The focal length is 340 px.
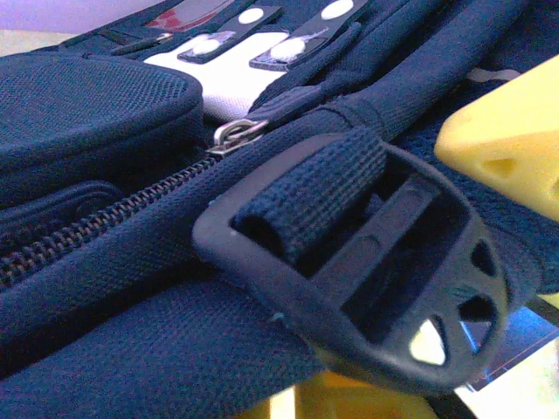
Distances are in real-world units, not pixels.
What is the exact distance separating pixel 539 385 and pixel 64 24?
1.886ft

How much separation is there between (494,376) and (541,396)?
0.072 meters

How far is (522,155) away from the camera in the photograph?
6.0 centimetres

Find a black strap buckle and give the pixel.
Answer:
(367, 271)

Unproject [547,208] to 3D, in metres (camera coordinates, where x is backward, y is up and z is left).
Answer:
(-0.061, 0.000, -0.048)

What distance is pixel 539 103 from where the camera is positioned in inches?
2.39

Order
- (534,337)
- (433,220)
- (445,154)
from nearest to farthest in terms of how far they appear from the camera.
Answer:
1. (433,220)
2. (445,154)
3. (534,337)

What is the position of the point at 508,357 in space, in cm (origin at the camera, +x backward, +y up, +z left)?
(-30.3, -13.2, -20.4)

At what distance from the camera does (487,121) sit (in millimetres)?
67

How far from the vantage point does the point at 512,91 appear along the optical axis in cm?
6.9

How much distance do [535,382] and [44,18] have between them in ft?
1.904

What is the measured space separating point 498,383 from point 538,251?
32.5 cm

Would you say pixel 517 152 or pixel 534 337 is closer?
pixel 517 152

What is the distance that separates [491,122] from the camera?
2.61 inches

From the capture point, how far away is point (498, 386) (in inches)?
11.92

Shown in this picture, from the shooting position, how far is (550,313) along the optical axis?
7.4cm

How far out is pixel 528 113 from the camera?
0.061m

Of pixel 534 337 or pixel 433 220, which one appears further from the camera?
pixel 534 337
